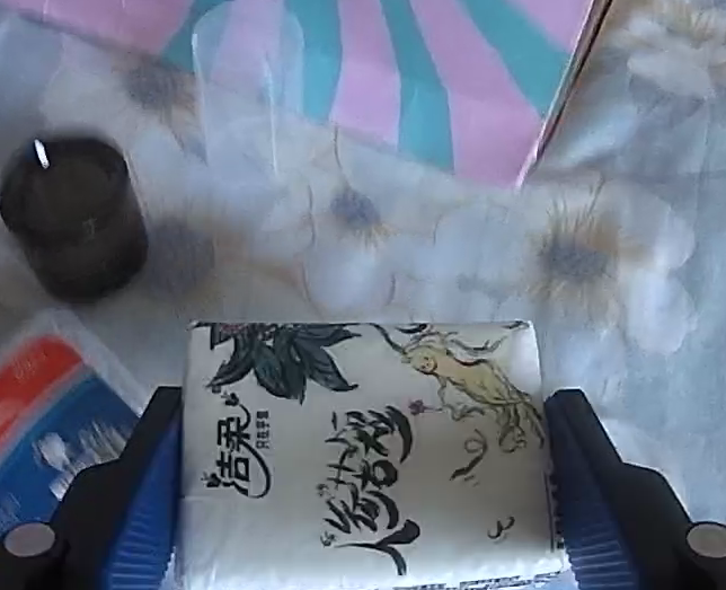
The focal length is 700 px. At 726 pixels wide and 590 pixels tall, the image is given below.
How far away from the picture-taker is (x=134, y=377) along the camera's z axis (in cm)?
15.2

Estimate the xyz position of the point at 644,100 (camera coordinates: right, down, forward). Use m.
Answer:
(0.102, -0.068, 0.229)

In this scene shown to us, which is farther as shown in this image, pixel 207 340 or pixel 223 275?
pixel 223 275

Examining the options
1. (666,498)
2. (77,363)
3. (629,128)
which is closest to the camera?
(666,498)

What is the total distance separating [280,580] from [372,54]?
0.132m

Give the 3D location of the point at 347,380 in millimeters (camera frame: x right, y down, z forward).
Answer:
(-2, 14, 111)

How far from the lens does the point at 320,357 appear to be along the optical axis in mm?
113

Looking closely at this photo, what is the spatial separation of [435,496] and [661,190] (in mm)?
148

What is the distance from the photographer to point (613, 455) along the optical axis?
0.315ft

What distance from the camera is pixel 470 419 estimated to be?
108 mm

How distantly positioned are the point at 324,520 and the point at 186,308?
8.3 centimetres

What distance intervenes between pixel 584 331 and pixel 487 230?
3.8 cm

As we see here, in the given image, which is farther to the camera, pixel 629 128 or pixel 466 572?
pixel 629 128

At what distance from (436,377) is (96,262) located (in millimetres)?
88

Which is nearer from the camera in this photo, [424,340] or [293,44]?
[424,340]

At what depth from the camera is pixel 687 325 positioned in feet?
0.595

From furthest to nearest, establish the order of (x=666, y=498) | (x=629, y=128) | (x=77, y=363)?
1. (x=629, y=128)
2. (x=77, y=363)
3. (x=666, y=498)

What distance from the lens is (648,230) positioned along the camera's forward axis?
0.196 m

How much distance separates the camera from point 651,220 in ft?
0.649

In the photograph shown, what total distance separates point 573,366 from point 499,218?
4.6cm

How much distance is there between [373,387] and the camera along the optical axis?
0.110 metres

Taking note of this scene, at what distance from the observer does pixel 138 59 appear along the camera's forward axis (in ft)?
0.700

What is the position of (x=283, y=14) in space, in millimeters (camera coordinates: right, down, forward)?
(-21, -75, 174)
